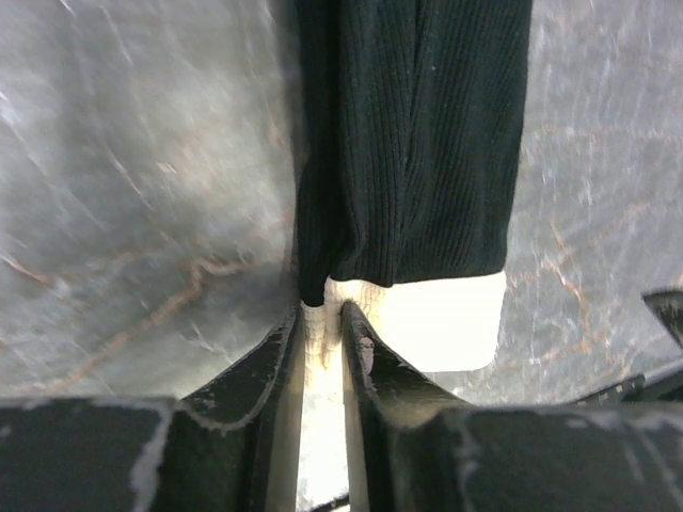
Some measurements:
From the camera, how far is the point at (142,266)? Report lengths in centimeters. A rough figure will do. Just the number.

12

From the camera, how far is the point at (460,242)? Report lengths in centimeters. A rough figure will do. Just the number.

16

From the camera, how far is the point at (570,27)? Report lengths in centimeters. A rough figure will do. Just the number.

18

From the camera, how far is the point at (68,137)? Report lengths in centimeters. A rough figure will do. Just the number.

10

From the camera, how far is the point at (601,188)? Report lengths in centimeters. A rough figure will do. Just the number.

23

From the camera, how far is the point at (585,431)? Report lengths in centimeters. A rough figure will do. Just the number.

3

